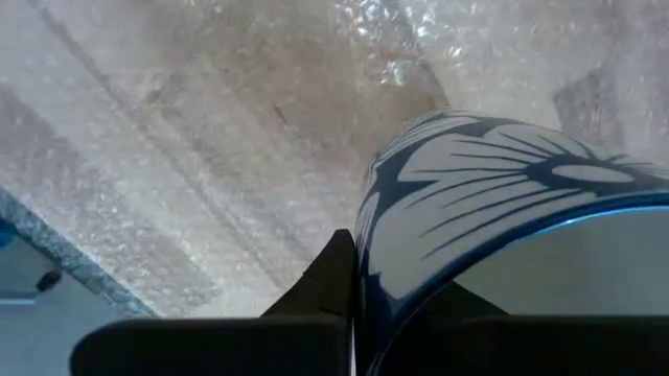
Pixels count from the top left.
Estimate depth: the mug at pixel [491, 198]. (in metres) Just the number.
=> 0.067
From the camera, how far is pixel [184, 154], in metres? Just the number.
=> 0.181
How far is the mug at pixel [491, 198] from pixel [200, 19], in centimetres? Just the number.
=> 14.9
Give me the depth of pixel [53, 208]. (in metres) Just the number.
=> 0.192
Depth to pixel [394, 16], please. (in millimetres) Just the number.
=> 156
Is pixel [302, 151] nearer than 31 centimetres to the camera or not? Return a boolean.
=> True
